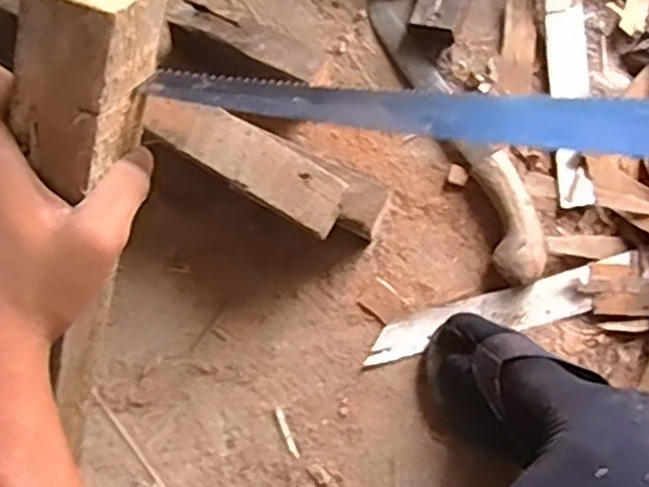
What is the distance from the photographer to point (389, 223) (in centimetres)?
75.4

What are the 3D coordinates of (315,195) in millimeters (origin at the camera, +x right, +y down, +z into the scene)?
(-8, -45, 674)

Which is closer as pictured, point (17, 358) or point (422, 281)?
point (17, 358)

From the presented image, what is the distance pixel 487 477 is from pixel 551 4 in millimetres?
495

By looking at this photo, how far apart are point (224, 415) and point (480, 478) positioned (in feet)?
0.825

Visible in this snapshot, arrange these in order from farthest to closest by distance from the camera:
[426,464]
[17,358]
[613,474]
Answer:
[426,464] → [613,474] → [17,358]

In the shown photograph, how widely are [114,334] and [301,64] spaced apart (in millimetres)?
334

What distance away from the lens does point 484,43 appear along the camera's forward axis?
30.73 inches

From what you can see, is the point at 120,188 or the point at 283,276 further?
the point at 283,276

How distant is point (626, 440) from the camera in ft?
1.791

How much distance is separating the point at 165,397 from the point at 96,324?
0.352 metres

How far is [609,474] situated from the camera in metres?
0.534

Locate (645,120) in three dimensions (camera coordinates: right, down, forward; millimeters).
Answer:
(156, -60, 340)

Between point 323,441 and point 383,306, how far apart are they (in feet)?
0.463

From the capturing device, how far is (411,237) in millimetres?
750

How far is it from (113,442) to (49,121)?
20.06 inches

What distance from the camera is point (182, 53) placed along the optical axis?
2.593 ft

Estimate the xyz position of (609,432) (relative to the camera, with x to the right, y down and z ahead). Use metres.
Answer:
(0.216, 0.143, 0.552)

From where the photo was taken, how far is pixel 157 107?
702mm

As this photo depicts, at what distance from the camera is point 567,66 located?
30.11 inches

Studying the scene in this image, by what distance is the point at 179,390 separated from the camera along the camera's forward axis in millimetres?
743

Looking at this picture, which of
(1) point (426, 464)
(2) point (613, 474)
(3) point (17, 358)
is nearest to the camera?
(3) point (17, 358)

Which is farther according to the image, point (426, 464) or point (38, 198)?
point (426, 464)
